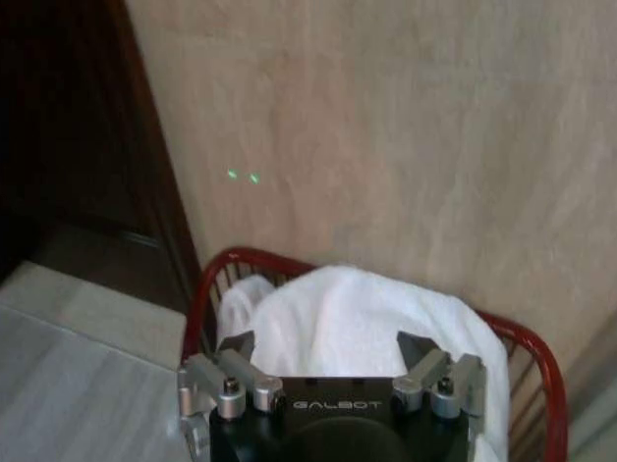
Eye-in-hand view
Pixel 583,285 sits 297 millimetres from the camera.
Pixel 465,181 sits 284 millimetres from the camera.
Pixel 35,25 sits 482 millimetres from the camera.
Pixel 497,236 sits 300 millimetres from the camera.
